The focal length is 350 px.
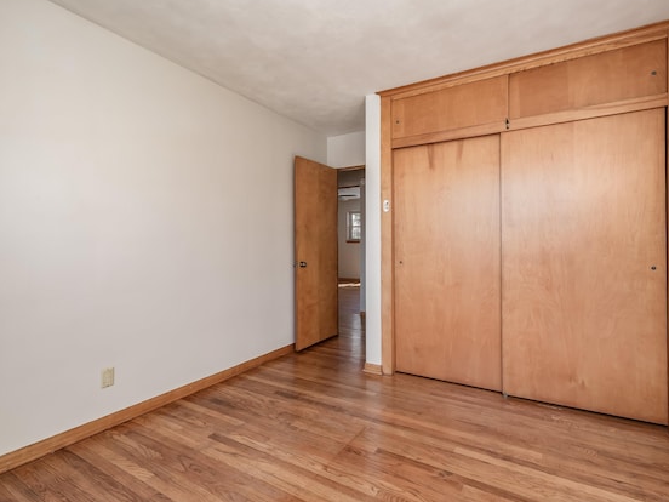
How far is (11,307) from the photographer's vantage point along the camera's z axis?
1894mm

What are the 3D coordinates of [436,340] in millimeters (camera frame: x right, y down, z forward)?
(864, 747, 2928)

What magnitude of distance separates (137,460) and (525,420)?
7.70 ft

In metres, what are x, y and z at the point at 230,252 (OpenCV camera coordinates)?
(-0.91, 0.01, 3.14)

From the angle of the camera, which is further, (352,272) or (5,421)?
(352,272)

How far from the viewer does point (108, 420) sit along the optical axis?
228 centimetres

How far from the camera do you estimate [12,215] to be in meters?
1.89

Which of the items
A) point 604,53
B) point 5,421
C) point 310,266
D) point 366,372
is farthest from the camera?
point 310,266

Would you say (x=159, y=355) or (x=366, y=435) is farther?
(x=159, y=355)

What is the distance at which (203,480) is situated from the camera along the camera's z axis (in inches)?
70.0

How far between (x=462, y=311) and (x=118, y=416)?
8.37ft

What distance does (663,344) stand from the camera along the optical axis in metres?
2.13

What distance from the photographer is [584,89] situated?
230cm

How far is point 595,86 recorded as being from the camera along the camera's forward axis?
7.45 ft

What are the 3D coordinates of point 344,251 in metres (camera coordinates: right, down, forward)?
(0.32, 0.01, 10.33)

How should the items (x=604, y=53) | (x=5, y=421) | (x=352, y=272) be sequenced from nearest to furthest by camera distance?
(x=5, y=421) < (x=604, y=53) < (x=352, y=272)

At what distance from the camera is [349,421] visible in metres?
2.31

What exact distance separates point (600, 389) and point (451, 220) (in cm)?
154

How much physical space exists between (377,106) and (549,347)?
7.83ft

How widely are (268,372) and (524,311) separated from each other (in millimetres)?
2209

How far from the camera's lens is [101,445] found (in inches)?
82.5

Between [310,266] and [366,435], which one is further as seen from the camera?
[310,266]

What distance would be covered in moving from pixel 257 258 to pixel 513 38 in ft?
8.79
